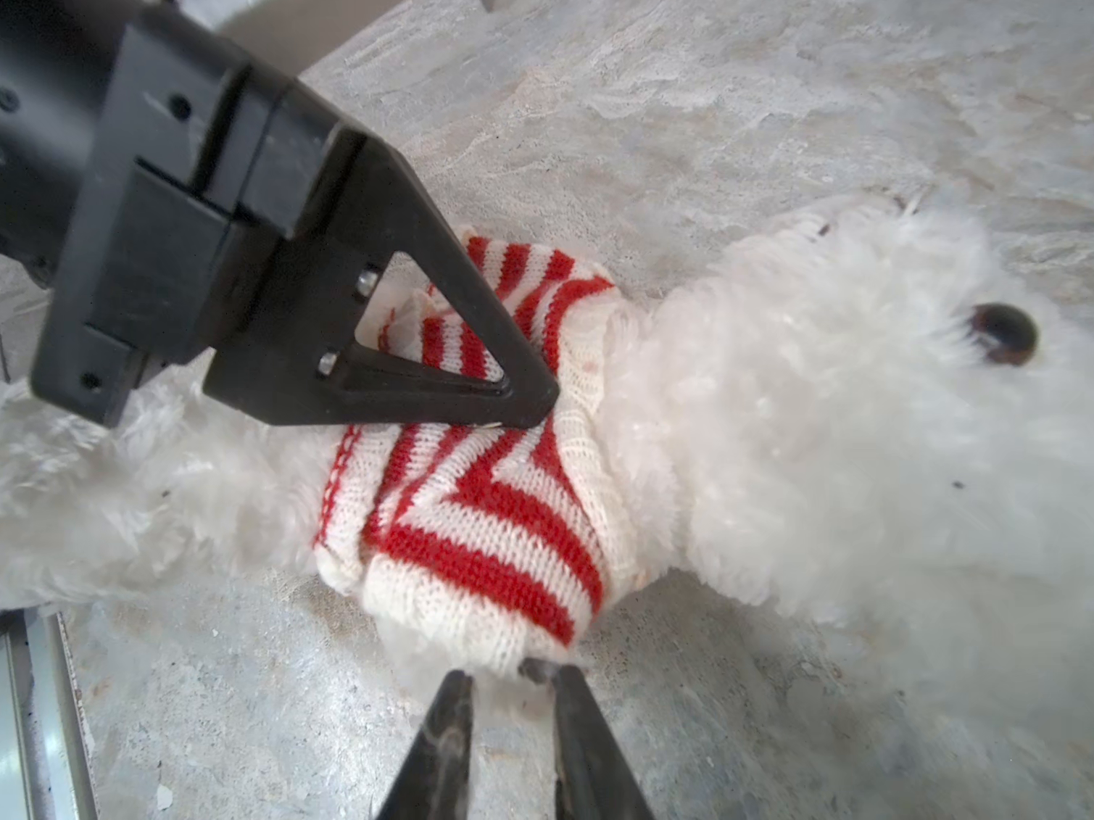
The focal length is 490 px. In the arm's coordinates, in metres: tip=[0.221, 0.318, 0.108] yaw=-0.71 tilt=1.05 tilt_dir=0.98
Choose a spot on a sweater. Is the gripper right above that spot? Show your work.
Sweater: at (494, 531)
Where the gripper would land: (551, 723)
Gap right in the image: about -0.002 m
Gap up in the image: about 0.034 m
Image right, in the arm's axes = (cos(yaw), sin(yaw)) = (cos(-0.71), sin(-0.71)) = (0.758, -0.652)
Image up, in the arm's axes = (-sin(yaw), cos(yaw)) = (0.652, 0.758)
Move = gap right * image right + gap up * image up = -0.002 * (0.758, -0.652) + 0.034 * (0.652, 0.758) = (0.021, 0.027) m
New position = tip + move = (0.221, 0.318) + (0.021, 0.027) = (0.242, 0.345) m
Distance to move = sqrt(0.021^2 + 0.027^2) = 0.034 m
Lined up (within 0.02 m)? 0.034 >= 0.02, so no
